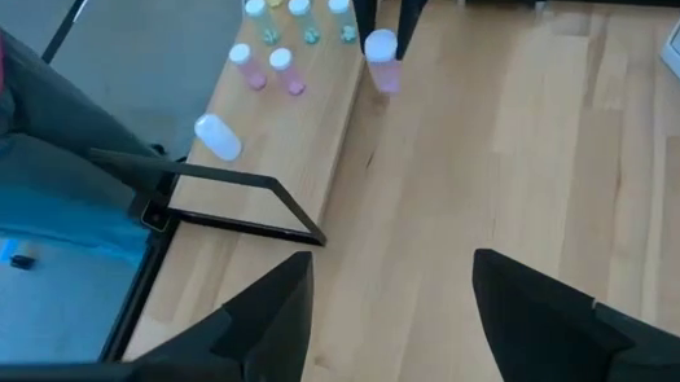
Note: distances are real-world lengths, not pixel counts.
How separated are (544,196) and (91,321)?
5.157 feet

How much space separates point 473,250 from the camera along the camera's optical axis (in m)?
0.467

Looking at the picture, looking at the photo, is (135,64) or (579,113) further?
(135,64)

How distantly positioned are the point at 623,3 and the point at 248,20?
0.520 metres

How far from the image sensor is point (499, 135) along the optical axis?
1.688 ft

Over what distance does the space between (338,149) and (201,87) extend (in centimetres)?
149.3

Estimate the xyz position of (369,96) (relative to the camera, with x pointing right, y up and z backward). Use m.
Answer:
(0.042, 0.130, -0.582)

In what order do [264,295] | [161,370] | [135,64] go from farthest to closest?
[135,64] → [264,295] → [161,370]

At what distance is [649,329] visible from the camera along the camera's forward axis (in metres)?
0.063

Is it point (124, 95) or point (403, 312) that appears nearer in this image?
point (403, 312)

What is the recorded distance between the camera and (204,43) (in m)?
1.930

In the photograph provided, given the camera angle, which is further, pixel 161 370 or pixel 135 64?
pixel 135 64

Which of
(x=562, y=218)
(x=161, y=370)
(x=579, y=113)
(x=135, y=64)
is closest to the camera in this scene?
(x=161, y=370)

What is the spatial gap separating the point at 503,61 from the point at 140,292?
1.842 ft

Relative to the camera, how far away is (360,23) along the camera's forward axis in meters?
0.339

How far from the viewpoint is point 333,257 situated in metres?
0.503

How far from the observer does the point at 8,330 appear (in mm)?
1554

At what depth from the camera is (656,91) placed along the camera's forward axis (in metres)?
0.488

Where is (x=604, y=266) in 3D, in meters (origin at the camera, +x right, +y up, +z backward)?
(0.281, -0.080, -0.427)

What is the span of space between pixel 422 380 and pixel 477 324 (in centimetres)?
8.2

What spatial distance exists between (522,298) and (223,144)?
1.534ft

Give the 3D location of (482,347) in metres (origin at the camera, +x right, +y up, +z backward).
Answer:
(0.149, -0.164, -0.425)

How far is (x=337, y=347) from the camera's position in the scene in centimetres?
46.0
